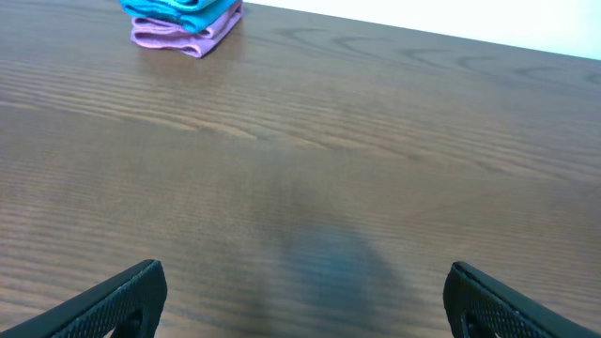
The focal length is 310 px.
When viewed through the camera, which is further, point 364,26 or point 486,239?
point 364,26

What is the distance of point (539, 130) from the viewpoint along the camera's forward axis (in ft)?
1.30

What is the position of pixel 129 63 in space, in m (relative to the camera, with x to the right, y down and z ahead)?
(-0.216, -0.132, 0.375)

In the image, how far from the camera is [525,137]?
38.3cm

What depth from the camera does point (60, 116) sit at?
0.982 feet

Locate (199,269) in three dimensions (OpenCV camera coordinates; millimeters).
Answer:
(-75, 73, 220)

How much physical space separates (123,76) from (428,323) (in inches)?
15.68

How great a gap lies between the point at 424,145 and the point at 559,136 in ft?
0.67

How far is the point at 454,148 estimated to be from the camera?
34.9 cm

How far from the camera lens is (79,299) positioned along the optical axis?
66mm

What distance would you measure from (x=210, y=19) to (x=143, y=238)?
0.977 ft

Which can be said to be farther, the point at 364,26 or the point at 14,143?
the point at 364,26

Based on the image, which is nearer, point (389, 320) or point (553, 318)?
point (553, 318)

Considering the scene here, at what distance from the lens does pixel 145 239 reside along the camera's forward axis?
228 millimetres

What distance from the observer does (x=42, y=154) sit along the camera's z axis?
0.876 ft

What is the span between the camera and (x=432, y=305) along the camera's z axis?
224mm

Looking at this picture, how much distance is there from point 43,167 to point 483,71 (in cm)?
58.3
